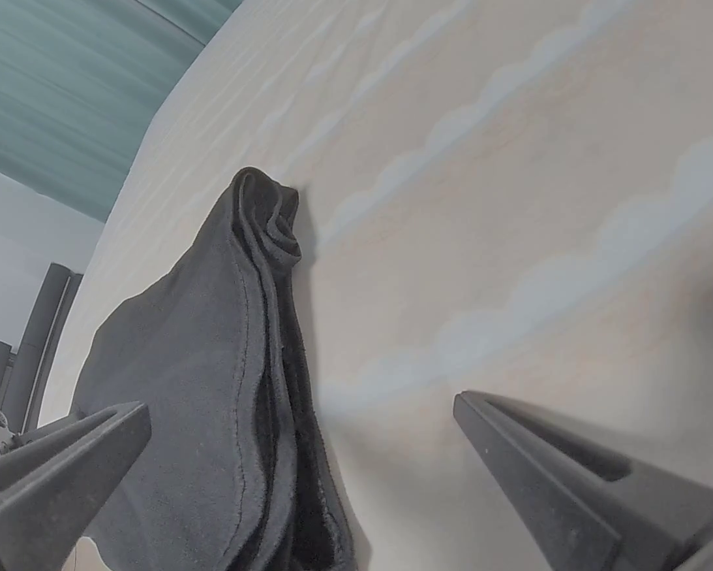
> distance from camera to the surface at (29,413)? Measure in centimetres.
133.6cm
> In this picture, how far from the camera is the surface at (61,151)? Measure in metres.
1.513m
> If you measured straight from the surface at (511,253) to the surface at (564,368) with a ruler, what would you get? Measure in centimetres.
3.6cm
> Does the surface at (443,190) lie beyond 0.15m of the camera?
no
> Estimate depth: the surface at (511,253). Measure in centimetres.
9.9cm
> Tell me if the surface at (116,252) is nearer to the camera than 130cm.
yes
